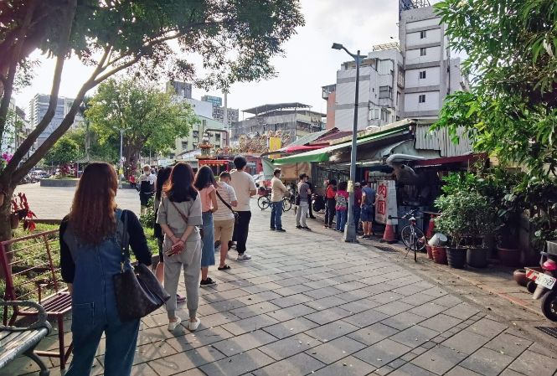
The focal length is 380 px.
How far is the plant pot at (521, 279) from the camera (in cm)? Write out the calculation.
Edges: (520, 269), (520, 286)
Real size ~ 26.6 cm
Size in pixels = 286 - 269 = 17 px
Distance = focal length * real size / size in pixels = 380 * 26.6 / 17 = 594.6 cm
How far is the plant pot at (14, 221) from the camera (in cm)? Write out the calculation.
Edges: (14, 213), (15, 229)
Real size ~ 23.9 cm
Size in pixels = sqrt((15 - 14)**2 + (229 - 213)**2) = 16 px
Distance = focal length * real size / size in pixels = 380 * 23.9 / 16 = 567.6 cm
